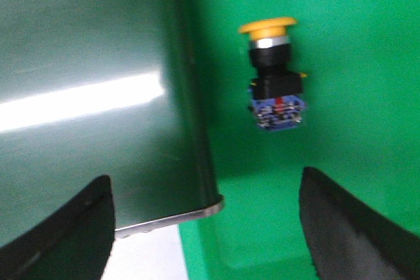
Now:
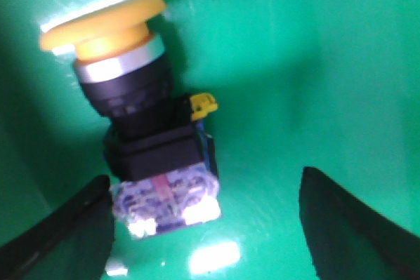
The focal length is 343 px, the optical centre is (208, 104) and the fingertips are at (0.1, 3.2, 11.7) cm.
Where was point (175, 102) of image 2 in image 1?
[289, 71]
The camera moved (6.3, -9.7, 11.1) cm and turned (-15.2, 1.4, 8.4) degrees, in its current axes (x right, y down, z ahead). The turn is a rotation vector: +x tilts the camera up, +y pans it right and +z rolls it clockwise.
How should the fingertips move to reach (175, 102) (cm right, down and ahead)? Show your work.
In image 1: (289, 71)
Lens distortion: small
Corrected for the turn = (289, 71) rotated by (15.2, -1.4, -8.4) degrees = (272, -37)
Disparity in y = -37 − 102 = -139 px
Pixels from centre = -37 − 104 = -141 px
Depth = (focal length × move down − pixels from centre × move ahead) ÷ disparity = (343 × (-9.7) − (-141) × 11.1) ÷ (-139) = (-3327.1 − (-1565.1)) ÷ (-139) = -1762 ÷ (-139) = 12.7 cm
Right of the camera = (x − centre x) × depth ÷ focal length = (175 − 208) × 12.7 ÷ 343 = -1.2 cm
Down from the camera = (y − centre y) × depth ÷ focal length = (102 − 104) × 12.7 ÷ 343 = -0.1 cm
Offset = (right, down, depth) − fingertips = (-1.2, -0.1, 12.7) − (0.1, 3.2, 11.7) = (-1.3, -3.3, 1.0) cm
Would the fingertips close on that exact spot? no
